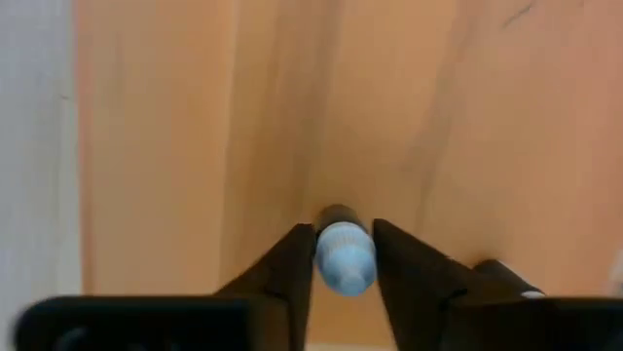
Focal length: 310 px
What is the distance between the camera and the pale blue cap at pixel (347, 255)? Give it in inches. 3.3in
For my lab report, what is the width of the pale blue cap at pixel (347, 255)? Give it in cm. 1.7cm
